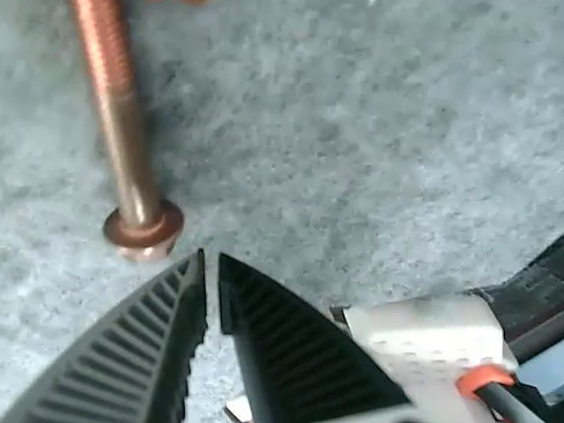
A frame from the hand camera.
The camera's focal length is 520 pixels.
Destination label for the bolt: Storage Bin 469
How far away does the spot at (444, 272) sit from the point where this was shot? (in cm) 19.1 cm.
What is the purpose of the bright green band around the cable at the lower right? The band at the lower right is orange rather than green, and its purpose is not evident.
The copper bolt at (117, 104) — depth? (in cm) 11.2 cm.
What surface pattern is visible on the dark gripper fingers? The gripper fingers have a series of parallel ridges across them.
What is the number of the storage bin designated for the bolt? Storage Bin 469
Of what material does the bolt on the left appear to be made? Copper-coloured metal
